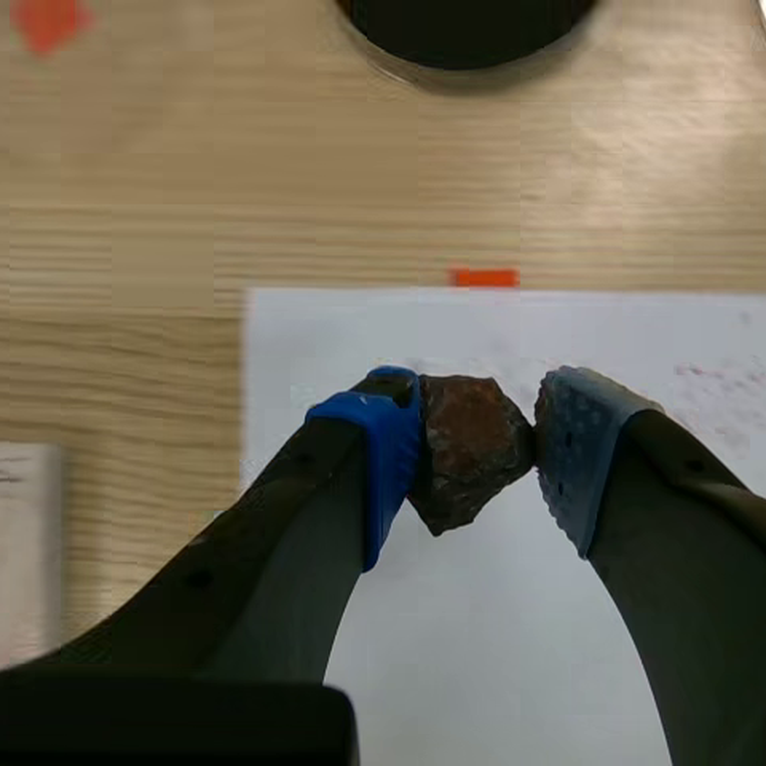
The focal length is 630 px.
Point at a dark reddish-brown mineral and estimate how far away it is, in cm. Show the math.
Pixel: (461, 463)
Edge pixels: (467, 524), (480, 379)
Span in the image = √((480 − 467)² + (524 − 379)²) = 146 px
Actual span ≈ 3.1 cm
Distance = focal length × actual span ÷ span in the image = 630 × 3.1 ÷ 146 = 13.4 cm
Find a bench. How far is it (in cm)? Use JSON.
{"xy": [149, 209], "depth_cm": 18.9}
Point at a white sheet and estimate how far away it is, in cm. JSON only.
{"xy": [738, 342], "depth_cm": 18.0}
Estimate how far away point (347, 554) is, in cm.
10.9
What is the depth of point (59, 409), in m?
0.191
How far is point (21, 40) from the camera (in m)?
0.192
